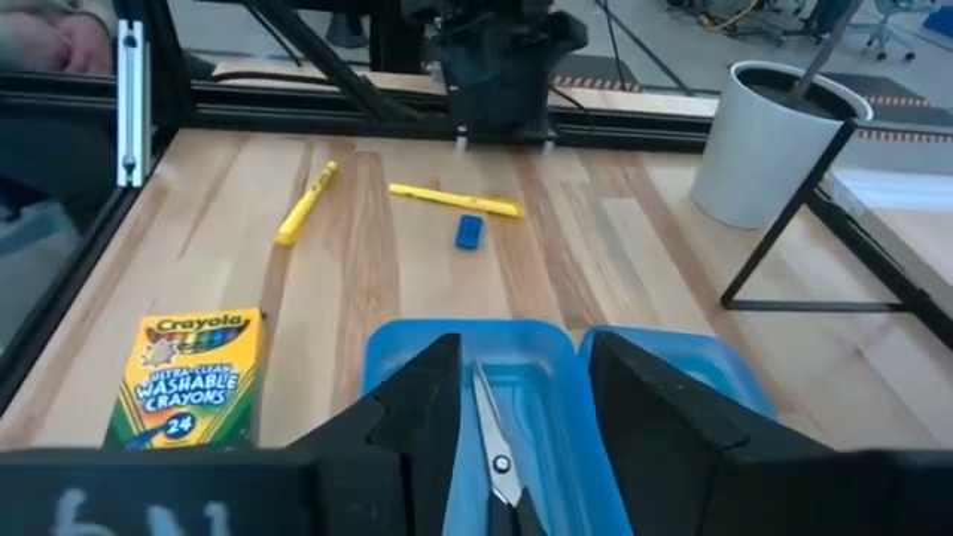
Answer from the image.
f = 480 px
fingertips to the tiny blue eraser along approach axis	35 centimeters
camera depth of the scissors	29 centimeters
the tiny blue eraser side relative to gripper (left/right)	left
